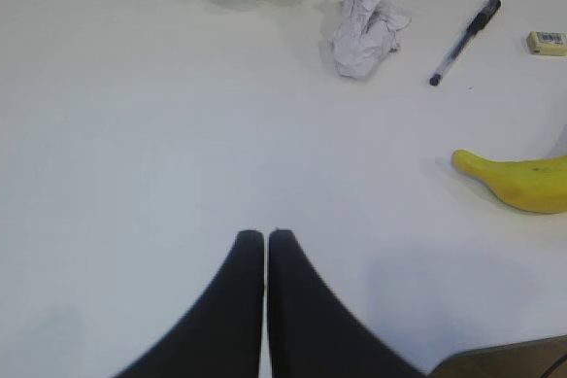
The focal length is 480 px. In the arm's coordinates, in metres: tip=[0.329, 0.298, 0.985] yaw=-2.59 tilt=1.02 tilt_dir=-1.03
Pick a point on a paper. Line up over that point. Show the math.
Paper: pixel (365, 28)
Where the gripper would land: below the picture
Offset right in the picture ≈ 0.102 m
Offset up in the picture ≈ 0.316 m
Picture right, in the arm's axes = (cos(yaw), sin(yaw)) = (cos(-2.59), sin(-2.59)) = (-0.852, -0.524)
Picture up, in the arm's axes = (-sin(yaw), cos(yaw)) = (0.524, -0.852)
Move = offset right * picture right + offset up * picture up = 0.102 * (-0.852, -0.524) + 0.316 * (0.524, -0.852) = (0.079, -0.323) m
Target = tip + move = (0.329, 0.298) + (0.079, -0.323) = (0.408, -0.025) m
Length of the move = sqrt(0.079^2 + (-0.323)^2) = 0.333 m
Lined up before the move (within 0.02 m)? 0.333 >= 0.02, so no
